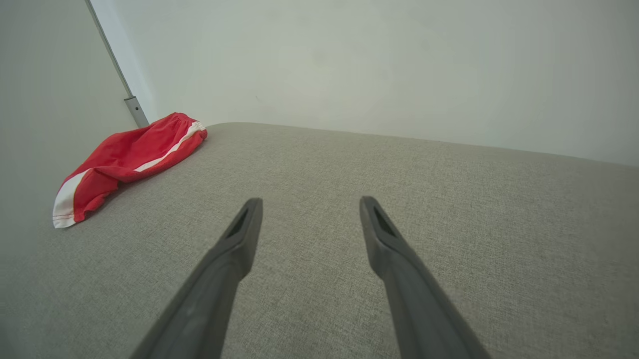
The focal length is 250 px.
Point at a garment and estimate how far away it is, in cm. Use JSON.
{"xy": [127, 160], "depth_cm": 39.6}
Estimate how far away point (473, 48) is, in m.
0.415
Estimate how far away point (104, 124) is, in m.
0.861
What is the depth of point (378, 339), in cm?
15.0
